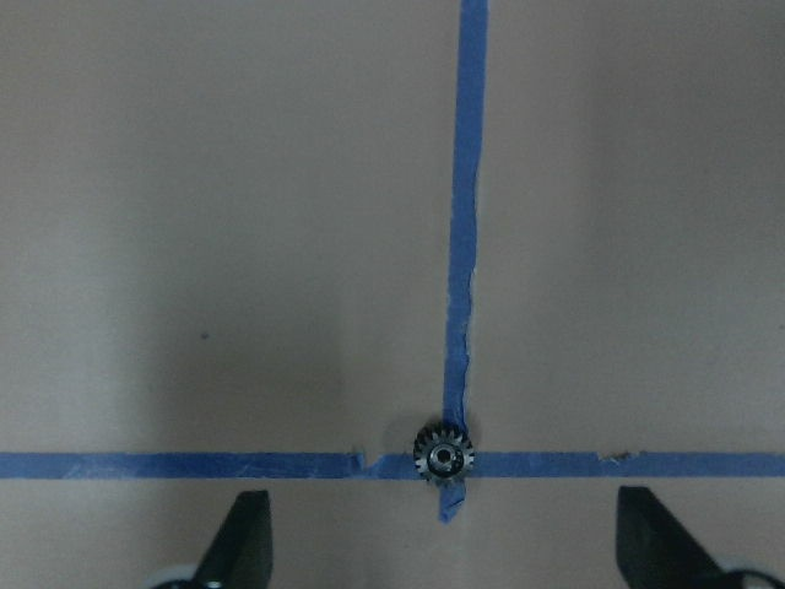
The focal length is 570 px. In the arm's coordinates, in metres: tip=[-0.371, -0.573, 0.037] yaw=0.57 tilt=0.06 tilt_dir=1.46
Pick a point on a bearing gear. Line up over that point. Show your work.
Bearing gear: pixel (443, 447)
Spot straight below the gripper: (426, 447)
Error right in the image ≈ 0.006 m
Error up in the image ≈ 0.000 m
Image right, in the arm's axes = (cos(yaw), sin(yaw)) = (cos(0.57), sin(0.57)) = (0.842, 0.540)
Image up, in the arm's axes = (-sin(yaw), cos(yaw)) = (-0.540, 0.842)
Move = error right × image right + error up × image up = 0.006 × (0.842, 0.540) + 0.000 × (-0.540, 0.842) = (0.005, 0.003) m
Target = tip + move = (-0.371, -0.573) + (0.005, 0.003) = (-0.366, -0.570) m
Distance to move = √(0.005² + 0.003²) = 0.006 m
Lined up to begin with (within 0.02 m)? 0.006 < 0.02, so yes
